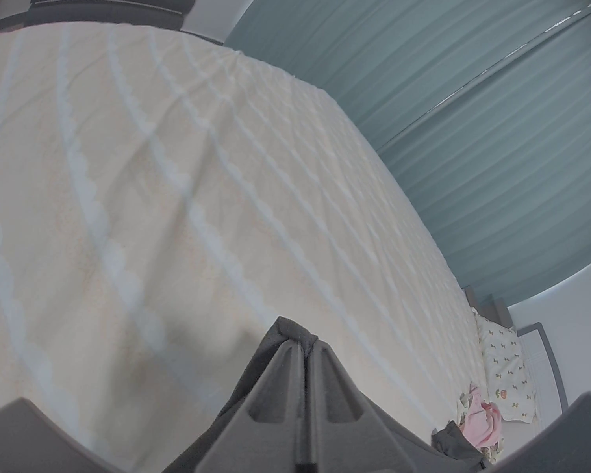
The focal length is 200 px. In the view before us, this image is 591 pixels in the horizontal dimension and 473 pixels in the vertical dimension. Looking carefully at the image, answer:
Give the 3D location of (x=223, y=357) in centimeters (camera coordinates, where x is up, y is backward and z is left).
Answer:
(-8.5, -12.8, 5.2)

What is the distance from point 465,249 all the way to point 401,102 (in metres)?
1.123

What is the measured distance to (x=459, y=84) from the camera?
821 millimetres

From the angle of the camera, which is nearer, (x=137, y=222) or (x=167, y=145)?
(x=137, y=222)

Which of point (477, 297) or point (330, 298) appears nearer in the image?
point (330, 298)

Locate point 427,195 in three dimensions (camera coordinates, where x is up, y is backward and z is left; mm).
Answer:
(283, -1210, -889)

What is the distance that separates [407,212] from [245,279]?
796 mm

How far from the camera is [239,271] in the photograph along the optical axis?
170 millimetres

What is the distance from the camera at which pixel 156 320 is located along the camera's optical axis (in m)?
0.112

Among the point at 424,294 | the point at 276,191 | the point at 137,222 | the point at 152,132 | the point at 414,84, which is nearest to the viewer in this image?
the point at 137,222

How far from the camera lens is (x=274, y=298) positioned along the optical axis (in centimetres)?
18.1

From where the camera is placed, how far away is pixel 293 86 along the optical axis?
22.83 inches

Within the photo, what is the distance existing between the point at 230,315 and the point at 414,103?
1.469 m

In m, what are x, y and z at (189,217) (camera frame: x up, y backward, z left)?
(0.016, -0.161, 0.089)

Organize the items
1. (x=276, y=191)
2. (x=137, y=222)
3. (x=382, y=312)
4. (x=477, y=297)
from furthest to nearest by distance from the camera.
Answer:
(x=477, y=297) → (x=382, y=312) → (x=276, y=191) → (x=137, y=222)

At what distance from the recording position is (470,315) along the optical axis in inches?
35.63

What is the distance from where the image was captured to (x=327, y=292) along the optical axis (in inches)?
9.06

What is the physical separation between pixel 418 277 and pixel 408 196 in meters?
0.986

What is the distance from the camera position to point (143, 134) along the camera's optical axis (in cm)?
16.1

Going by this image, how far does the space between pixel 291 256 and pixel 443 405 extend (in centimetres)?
47.1

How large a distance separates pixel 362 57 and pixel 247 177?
1.464 meters

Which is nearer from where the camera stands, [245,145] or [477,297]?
[245,145]

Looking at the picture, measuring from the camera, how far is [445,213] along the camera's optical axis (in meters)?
1.195
